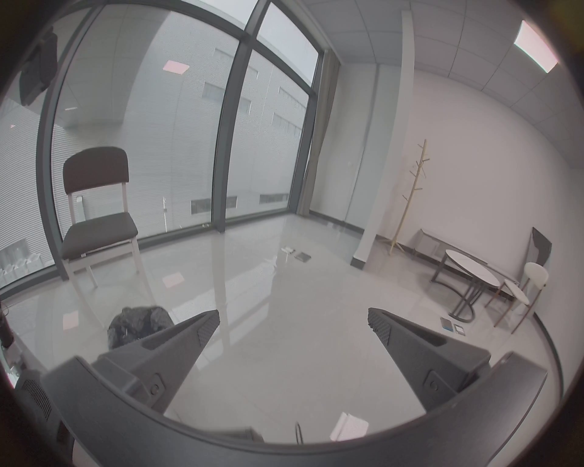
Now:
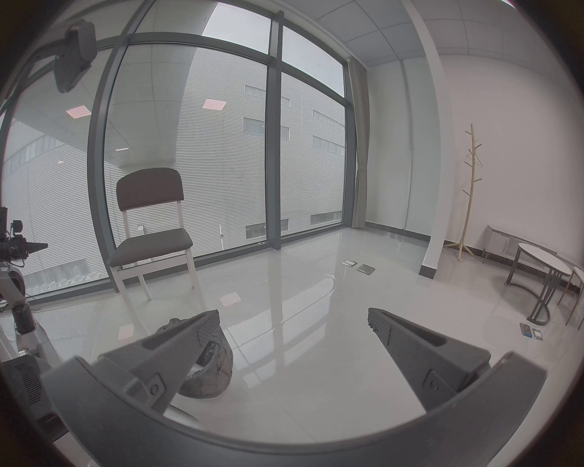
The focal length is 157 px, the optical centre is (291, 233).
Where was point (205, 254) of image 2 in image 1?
[149, 234]
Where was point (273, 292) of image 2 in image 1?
[216, 274]
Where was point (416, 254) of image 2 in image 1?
[351, 245]
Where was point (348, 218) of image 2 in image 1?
[294, 204]
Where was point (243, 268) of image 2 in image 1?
[186, 250]
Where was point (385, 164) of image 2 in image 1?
[337, 159]
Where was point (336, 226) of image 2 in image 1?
[282, 211]
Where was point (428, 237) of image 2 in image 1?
[362, 230]
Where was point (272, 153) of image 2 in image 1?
[226, 132]
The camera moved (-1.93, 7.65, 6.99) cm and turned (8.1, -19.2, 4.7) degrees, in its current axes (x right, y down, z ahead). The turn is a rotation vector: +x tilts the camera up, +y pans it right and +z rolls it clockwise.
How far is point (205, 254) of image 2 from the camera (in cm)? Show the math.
In image 1: (149, 234)
Lens distortion: too large to triangulate
Depth by eye ≈ 134.4 cm
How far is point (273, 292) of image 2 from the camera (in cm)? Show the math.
In image 1: (216, 274)
Lens distortion: small
Without the rotation = (216, 274) rotated by (-8.1, 19.2, -4.7) degrees = (276, 298)
Shift in y = 298 − 292 = 6 px, too small to triangulate
Depth by eye ≈ 99.7 cm
